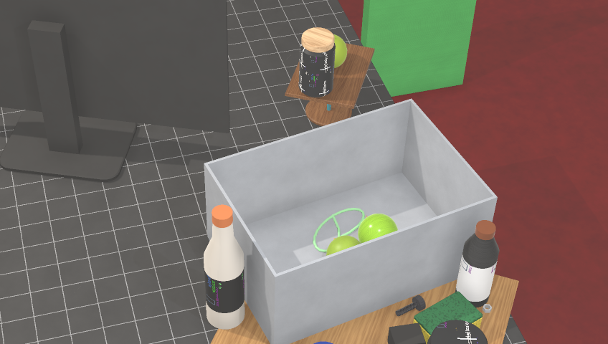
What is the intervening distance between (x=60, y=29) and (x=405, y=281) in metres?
0.691

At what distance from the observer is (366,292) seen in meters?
1.686

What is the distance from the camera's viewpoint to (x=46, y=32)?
5.844ft

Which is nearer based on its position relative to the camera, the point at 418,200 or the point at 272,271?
the point at 272,271

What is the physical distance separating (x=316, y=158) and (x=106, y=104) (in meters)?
0.386

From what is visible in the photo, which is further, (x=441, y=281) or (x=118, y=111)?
(x=118, y=111)

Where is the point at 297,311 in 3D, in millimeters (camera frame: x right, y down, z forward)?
(-9, 209, 1636)

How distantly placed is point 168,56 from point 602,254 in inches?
67.32

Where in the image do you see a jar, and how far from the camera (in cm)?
(317, 62), 189.0 cm

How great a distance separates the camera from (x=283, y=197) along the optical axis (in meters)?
1.855

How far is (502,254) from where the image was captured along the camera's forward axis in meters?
3.069

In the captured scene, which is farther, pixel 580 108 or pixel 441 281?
pixel 580 108

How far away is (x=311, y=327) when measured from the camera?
5.511 ft

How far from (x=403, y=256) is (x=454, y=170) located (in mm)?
193

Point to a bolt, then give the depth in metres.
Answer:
(415, 304), 1.724 metres

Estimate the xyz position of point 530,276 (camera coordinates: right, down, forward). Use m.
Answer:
(0.626, 0.288, 3.015)

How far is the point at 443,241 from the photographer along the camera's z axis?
1695mm

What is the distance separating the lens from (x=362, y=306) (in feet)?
5.602

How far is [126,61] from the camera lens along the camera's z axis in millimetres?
1834
